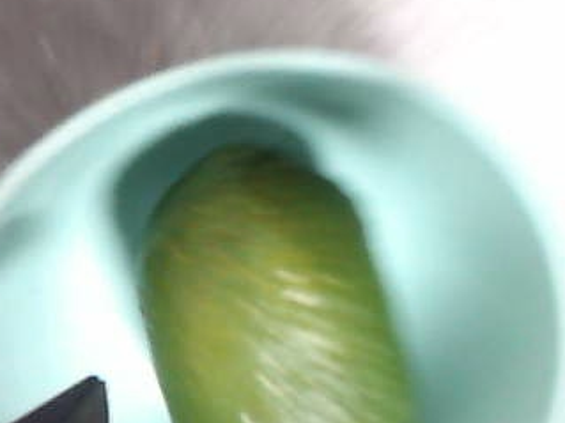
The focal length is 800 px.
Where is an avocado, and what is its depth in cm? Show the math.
Location: (275, 346)
Endpoints: (157, 376), (387, 304)
Size in the image = √((387 − 157)² + (376 − 304)²) = 241 px
True size ≈ 4.7 cm
Distance = focal length × true size ÷ size in the image = 800 × 4.7 ÷ 241 = 15.6 cm
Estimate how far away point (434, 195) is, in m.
0.18
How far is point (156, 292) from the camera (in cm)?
15.5
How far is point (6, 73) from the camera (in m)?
0.17
